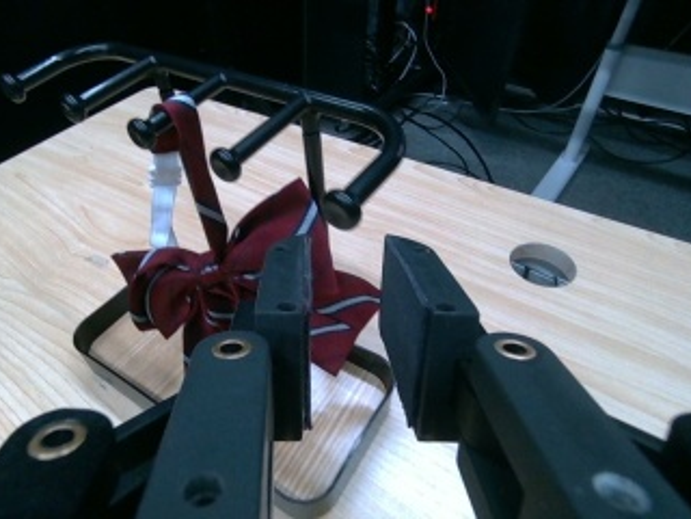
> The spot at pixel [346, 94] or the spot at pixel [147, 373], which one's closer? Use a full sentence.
The spot at pixel [147, 373] and the spot at pixel [346, 94] differ in depth, and the closer of them is the spot at pixel [147, 373].
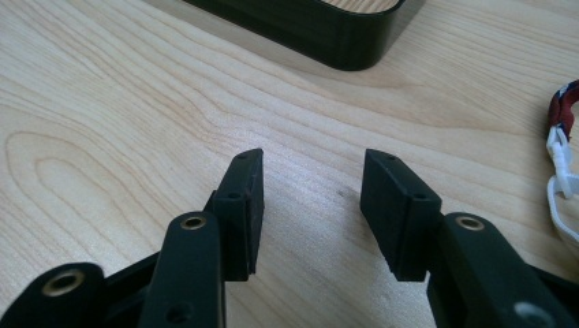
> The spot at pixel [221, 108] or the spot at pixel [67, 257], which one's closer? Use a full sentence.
The spot at pixel [67, 257] and the spot at pixel [221, 108] differ in depth, and the closer of them is the spot at pixel [67, 257].
